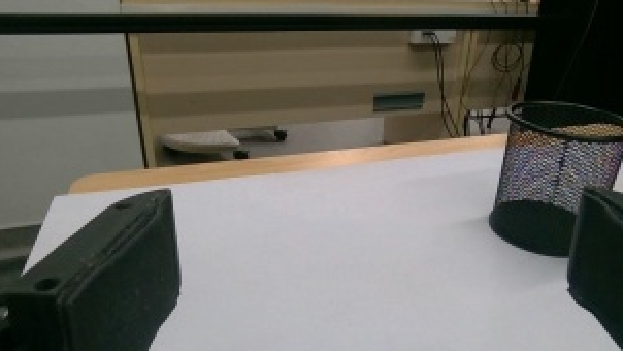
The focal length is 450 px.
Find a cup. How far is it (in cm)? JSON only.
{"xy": [570, 137], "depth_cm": 29.7}
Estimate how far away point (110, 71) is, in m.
1.268
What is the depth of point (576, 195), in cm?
31.5
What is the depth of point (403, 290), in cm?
29.4
